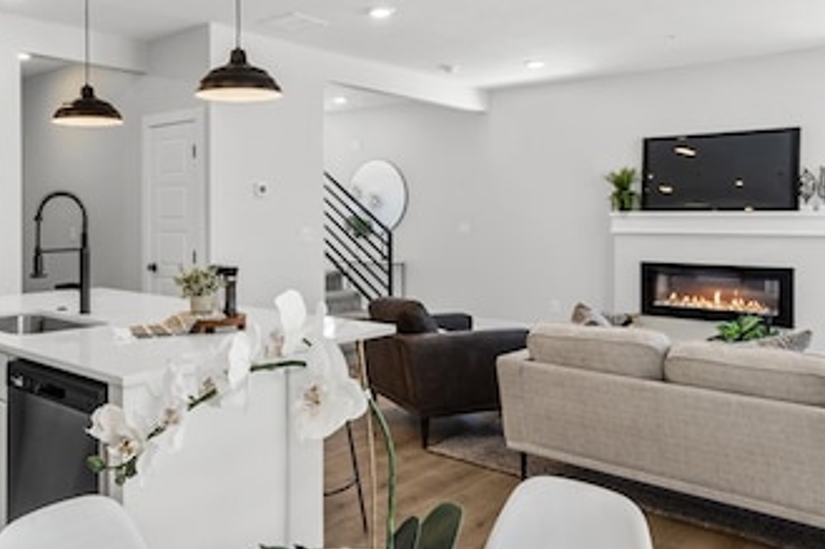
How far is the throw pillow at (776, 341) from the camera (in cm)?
379.7
